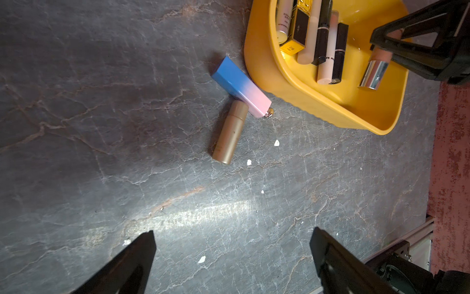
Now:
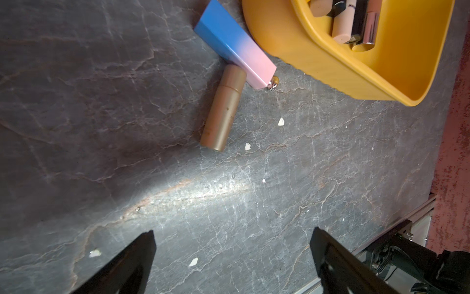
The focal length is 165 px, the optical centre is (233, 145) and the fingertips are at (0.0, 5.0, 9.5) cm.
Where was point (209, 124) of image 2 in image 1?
[220, 143]
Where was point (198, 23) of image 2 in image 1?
[215, 72]
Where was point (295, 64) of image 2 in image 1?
[285, 99]
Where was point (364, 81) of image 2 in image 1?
[337, 114]
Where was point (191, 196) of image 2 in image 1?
[202, 200]
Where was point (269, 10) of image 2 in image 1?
[261, 62]
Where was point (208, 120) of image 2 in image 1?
[219, 140]
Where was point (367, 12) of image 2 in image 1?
[344, 62]
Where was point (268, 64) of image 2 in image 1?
[264, 99]
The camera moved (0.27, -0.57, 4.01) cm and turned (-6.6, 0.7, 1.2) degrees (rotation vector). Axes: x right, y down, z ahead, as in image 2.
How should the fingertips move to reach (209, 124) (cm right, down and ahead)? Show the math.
In image 1: (220, 143)
Lens distortion: small
Without the rotation = (220, 143) rotated by (6.6, -0.7, -1.2) degrees = (218, 124)
Parallax in x = 218 - 209 = 9 px, too small to triangulate
Estimated depth ≈ 13.1 cm
Right of the camera = (x - centre x) * depth / focal length = (209 - 233) * 13.1 / 165 = -1.9 cm
Down from the camera = (y - centre y) * depth / focal length = (124 - 145) * 13.1 / 165 = -1.7 cm
From the fingertips = (right, down, depth) - fingertips = (-1.9, -1.7, 13.1) - (0.0, 5.0, 9.5) = (-1.9, -6.7, 3.6) cm
Between the fingers? no
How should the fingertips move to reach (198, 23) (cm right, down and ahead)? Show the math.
In image 1: (215, 72)
Lens distortion: small
Without the rotation = (215, 72) rotated by (6.6, -0.7, -1.2) degrees = (210, 48)
Parallax in y = 48 - 23 = 25 px
Pixels from centre = 48 - 145 = -97 px
Depth = (focal length * move down - pixels from centre * move ahead) / parallax = (165 * (-0.57) - (-97) * 4.01) / 25 = (-94.05 - (-388.97)) / 25 = 294.92 / 25 = 11.8 cm
Right of the camera ≈ -2.5 cm
Down from the camera ≈ -8.2 cm
From the fingertips = (right, down, depth) - fingertips = (-2.5, -8.2, 11.8) - (0.0, 5.0, 9.5) = (-2.5, -13.2, 2.3) cm
Between the fingers? no
